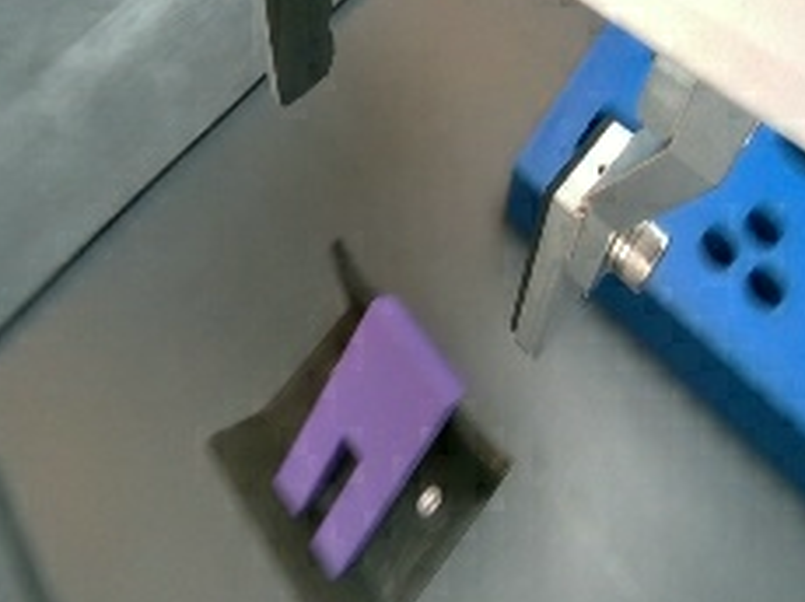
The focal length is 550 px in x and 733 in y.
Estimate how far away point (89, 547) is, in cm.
32.0
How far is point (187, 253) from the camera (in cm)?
37.1
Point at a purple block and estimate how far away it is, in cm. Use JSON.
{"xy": [390, 393], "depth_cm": 25.9}
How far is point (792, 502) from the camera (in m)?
0.29
